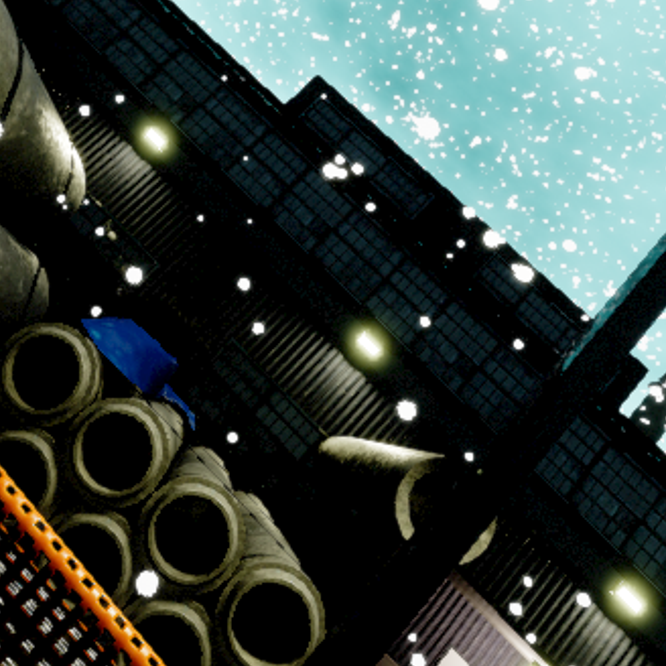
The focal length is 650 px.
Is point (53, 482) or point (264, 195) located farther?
point (264, 195)

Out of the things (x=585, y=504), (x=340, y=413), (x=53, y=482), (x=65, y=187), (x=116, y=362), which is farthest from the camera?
(x=585, y=504)

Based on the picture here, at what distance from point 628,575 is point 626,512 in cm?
105

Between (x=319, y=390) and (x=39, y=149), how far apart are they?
697cm

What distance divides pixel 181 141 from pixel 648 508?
1134 cm

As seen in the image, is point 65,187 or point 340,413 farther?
point 340,413

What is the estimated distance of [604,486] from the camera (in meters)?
13.8

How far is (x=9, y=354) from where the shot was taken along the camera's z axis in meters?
6.34

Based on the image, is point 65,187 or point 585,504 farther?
point 585,504

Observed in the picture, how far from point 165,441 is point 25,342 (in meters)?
1.78

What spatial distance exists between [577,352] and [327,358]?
937 centimetres

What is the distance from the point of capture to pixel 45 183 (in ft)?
28.6

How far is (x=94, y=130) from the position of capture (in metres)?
12.4

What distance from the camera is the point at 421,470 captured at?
25.0 ft

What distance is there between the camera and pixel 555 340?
17.3 metres

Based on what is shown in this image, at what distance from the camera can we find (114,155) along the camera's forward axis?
12.4 metres

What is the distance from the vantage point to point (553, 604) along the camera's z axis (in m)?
13.2

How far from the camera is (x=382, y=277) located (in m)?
13.4

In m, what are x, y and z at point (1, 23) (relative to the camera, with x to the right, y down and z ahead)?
(-3.39, -3.16, 5.79)

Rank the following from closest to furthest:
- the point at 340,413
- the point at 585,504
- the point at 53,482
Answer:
the point at 53,482 < the point at 340,413 < the point at 585,504

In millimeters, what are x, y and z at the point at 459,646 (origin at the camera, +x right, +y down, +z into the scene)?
(2313, 6053, 14859)

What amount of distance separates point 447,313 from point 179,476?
7911 mm

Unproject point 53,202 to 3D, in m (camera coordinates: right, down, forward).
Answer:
(-4.38, -2.05, 9.42)
